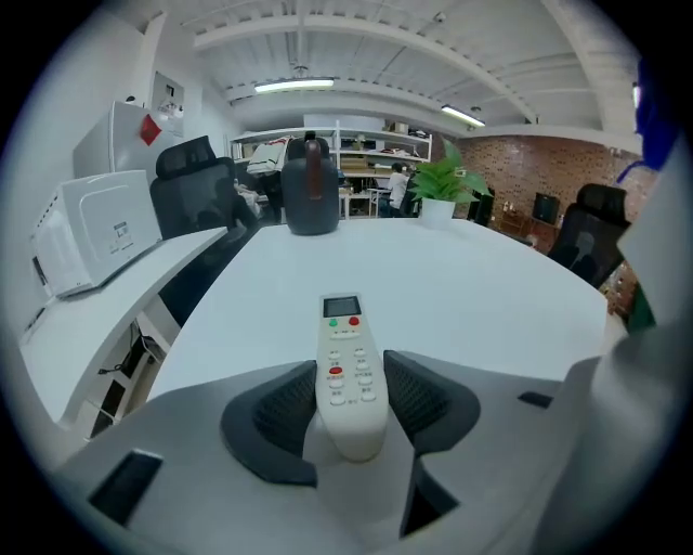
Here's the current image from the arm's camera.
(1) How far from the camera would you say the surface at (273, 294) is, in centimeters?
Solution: 18.5 centimeters
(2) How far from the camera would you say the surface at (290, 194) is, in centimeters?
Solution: 32.7 centimeters
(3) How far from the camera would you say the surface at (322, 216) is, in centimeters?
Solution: 35.3 centimeters
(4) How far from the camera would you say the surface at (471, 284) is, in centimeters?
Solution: 20.1 centimeters
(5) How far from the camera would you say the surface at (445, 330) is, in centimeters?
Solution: 13.7 centimeters
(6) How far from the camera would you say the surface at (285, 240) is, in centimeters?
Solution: 35.5 centimeters
